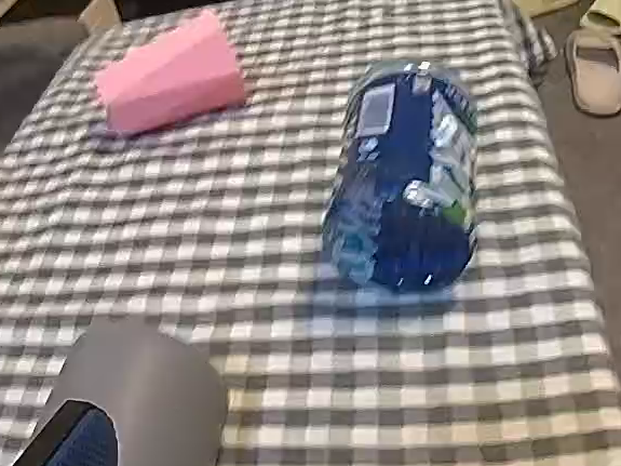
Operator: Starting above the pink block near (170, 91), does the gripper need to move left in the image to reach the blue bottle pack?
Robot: no
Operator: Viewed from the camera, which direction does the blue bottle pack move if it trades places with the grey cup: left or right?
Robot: left
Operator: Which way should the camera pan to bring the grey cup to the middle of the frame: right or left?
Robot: left
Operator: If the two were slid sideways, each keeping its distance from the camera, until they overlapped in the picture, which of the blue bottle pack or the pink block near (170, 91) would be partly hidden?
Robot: the pink block
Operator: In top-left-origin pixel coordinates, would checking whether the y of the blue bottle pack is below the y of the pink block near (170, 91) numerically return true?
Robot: no
